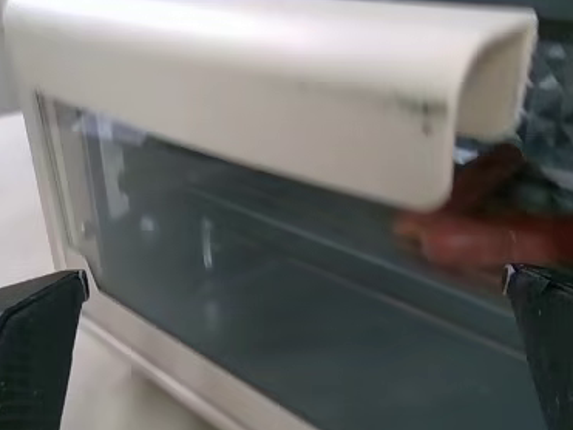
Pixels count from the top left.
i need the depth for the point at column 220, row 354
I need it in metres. 0.219 m
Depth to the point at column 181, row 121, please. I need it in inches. 4.9 in
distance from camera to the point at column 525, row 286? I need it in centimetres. 9.6 cm
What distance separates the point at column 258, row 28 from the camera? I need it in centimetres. 11.0 cm
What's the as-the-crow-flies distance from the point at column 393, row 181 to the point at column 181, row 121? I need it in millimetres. 51 mm
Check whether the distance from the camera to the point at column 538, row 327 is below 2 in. no
